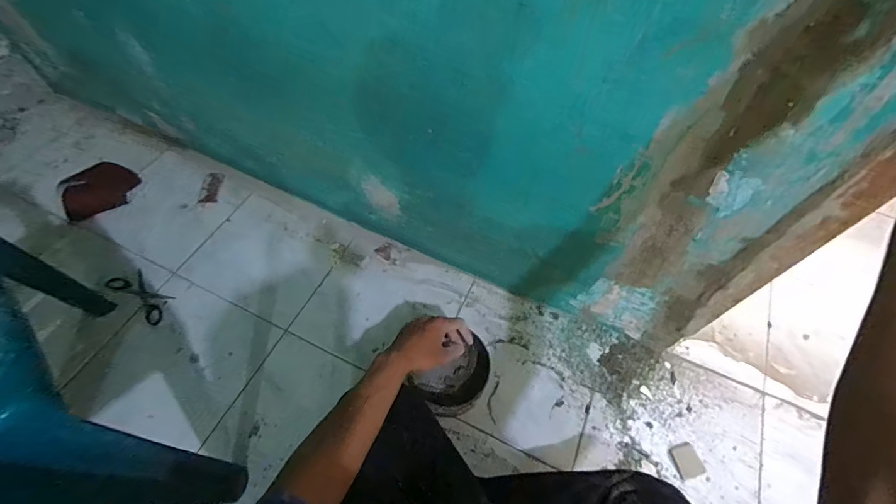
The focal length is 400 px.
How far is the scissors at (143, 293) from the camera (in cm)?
85.2
